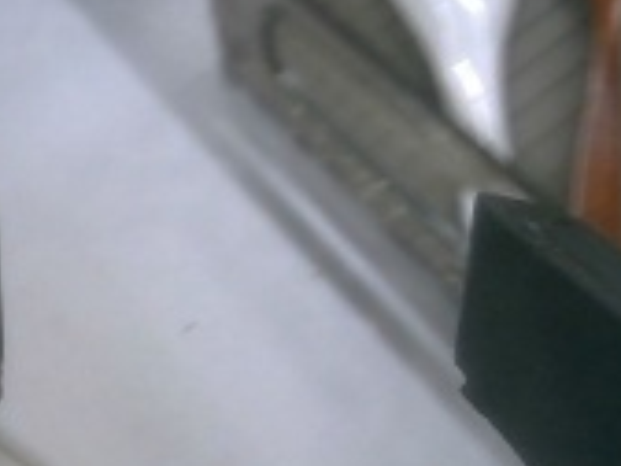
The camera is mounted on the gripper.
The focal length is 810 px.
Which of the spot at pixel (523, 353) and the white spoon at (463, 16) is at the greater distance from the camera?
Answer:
white spoon at (463, 16)
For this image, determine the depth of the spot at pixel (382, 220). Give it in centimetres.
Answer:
23.7
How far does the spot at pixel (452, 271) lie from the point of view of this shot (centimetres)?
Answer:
22.4
